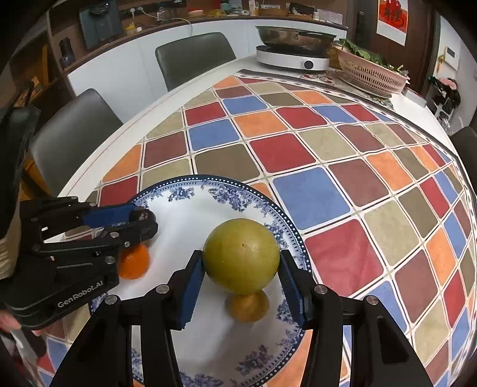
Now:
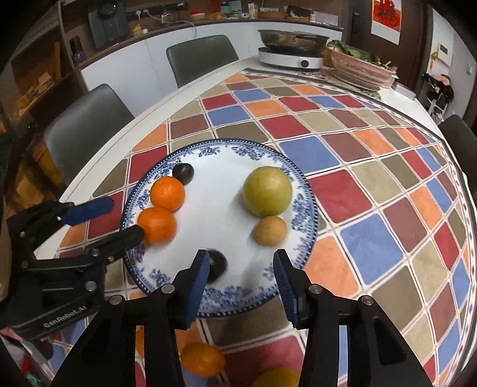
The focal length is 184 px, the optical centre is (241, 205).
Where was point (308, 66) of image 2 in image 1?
[312, 68]
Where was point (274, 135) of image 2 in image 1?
[267, 167]
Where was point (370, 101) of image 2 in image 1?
[382, 111]
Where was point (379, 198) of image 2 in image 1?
[391, 257]
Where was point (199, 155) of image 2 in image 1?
[169, 199]
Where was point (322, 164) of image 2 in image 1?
[326, 213]
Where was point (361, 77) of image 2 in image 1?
[371, 82]
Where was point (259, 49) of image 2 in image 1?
[257, 48]
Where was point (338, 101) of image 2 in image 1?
[347, 113]
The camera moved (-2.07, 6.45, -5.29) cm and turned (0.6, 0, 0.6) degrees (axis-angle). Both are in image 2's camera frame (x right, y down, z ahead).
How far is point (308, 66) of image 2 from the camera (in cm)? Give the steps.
Same point in image 1: (312, 68)
Lens distortion: too large to triangulate
Depth by eye ≈ 45.0 cm
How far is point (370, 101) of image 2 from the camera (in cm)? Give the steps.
Same point in image 1: (382, 111)
Lens distortion: too large to triangulate
Depth by eye ≈ 36.5 cm
